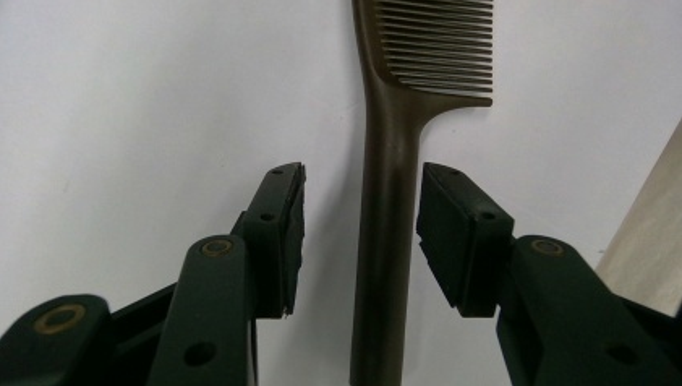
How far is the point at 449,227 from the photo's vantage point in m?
0.087

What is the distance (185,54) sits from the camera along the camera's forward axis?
0.124 m

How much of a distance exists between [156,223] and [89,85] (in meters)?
0.054

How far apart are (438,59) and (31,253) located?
6.27 inches

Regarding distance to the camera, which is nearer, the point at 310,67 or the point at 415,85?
the point at 415,85

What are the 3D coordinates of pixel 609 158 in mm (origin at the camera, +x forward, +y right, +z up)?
(137, 106, 14)

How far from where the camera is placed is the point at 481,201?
83mm

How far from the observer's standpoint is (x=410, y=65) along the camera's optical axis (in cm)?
10.4

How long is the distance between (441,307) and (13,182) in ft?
0.548

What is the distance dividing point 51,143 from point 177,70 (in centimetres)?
5.3

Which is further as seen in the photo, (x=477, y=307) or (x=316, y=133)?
(x=316, y=133)

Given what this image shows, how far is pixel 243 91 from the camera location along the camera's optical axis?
0.127 metres

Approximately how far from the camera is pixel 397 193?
0.104 metres

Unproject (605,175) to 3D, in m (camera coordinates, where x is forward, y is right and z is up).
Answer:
(0.138, 0.104, 0.007)

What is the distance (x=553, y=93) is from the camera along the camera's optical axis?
133 millimetres

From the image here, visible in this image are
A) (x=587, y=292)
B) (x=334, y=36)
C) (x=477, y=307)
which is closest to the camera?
(x=587, y=292)

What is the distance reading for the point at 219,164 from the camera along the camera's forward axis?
0.425ft

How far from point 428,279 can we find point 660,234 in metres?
0.098

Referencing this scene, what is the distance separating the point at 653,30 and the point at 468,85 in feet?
0.280

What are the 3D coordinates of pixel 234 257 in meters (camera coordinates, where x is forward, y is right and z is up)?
(0.068, -0.021, -0.012)

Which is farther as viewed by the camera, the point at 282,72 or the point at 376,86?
the point at 282,72

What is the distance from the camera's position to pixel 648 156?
138mm

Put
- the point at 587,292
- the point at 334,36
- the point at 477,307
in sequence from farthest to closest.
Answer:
1. the point at 334,36
2. the point at 477,307
3. the point at 587,292
